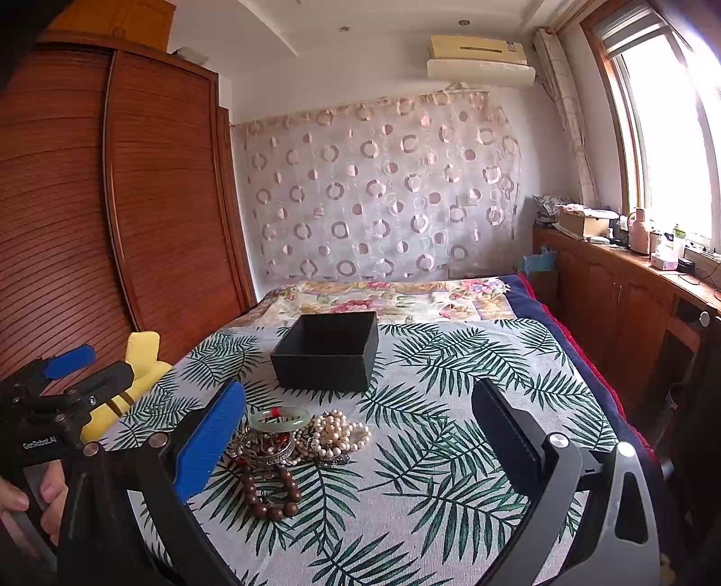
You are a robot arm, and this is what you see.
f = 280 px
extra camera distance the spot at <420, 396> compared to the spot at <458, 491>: 13.1 centimeters.
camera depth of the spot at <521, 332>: 41.2 centimeters.
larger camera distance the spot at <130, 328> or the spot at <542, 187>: The spot at <542, 187>.
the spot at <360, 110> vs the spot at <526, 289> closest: The spot at <526, 289>.
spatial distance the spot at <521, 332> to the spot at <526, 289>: 104.5 centimeters.
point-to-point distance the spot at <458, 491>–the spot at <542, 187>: 238.7 centimeters.
